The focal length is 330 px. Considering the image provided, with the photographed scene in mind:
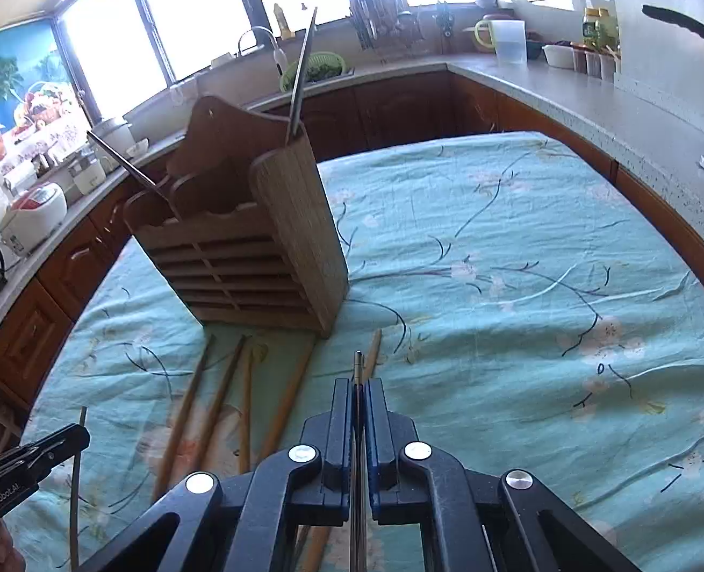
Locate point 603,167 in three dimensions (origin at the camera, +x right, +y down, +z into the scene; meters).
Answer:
(0.339, -0.165, 0.332)

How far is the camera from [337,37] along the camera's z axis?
4.193 feet

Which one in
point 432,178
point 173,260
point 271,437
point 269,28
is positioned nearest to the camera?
point 271,437

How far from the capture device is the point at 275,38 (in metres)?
1.280

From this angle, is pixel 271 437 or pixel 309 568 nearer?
pixel 309 568

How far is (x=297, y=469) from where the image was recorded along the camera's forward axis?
6.7 cm

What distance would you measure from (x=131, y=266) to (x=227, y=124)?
375 millimetres

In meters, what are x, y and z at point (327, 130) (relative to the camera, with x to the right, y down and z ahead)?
(-0.095, -0.594, 1.166)

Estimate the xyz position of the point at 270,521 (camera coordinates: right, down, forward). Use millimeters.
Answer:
(-16, 44, 50)

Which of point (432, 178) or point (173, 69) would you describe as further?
point (173, 69)

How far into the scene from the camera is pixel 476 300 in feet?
0.764

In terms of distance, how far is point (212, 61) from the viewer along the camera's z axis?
139.8 centimetres

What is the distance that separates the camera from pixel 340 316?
0.257m

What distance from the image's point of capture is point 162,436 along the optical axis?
0.688 ft

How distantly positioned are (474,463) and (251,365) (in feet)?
0.570

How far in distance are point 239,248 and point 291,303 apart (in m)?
0.053

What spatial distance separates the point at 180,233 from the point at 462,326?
0.674 feet

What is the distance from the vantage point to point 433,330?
8.69 inches

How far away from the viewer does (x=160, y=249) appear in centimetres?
22.8

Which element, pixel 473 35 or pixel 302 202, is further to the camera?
pixel 473 35

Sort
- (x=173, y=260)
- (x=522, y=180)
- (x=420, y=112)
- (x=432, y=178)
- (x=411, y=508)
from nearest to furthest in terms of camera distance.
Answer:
(x=411, y=508) → (x=173, y=260) → (x=522, y=180) → (x=432, y=178) → (x=420, y=112)

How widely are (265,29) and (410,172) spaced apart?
1.532 meters

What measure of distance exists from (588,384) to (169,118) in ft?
6.924
